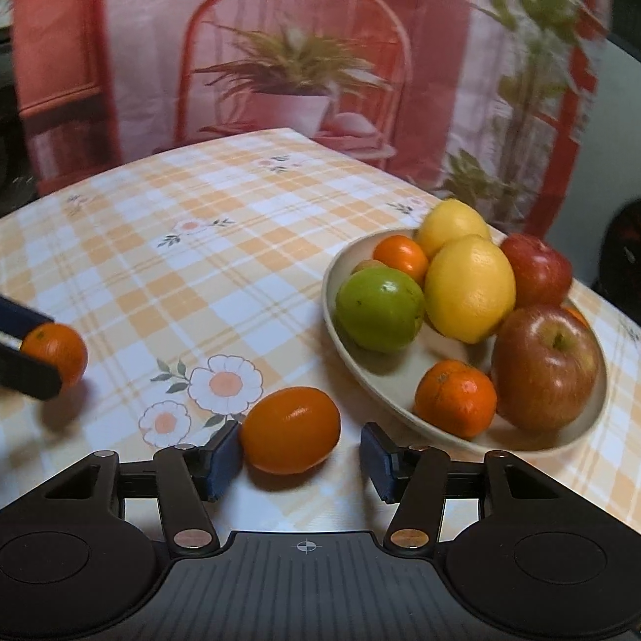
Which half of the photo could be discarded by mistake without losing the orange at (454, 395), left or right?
Left.
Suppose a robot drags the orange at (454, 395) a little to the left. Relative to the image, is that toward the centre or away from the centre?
Toward the centre.
